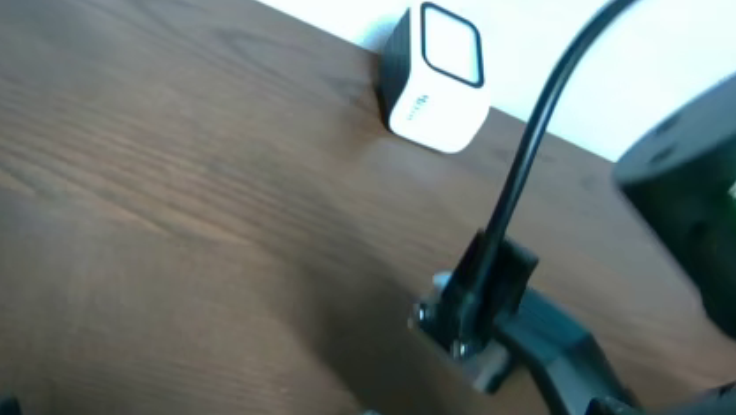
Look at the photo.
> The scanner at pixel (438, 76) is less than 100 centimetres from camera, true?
Yes
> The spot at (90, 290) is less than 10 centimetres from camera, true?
No
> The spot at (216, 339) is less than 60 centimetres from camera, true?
Yes
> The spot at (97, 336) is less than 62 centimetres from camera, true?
Yes
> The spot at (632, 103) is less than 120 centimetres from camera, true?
Yes
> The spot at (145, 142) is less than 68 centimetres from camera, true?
Yes
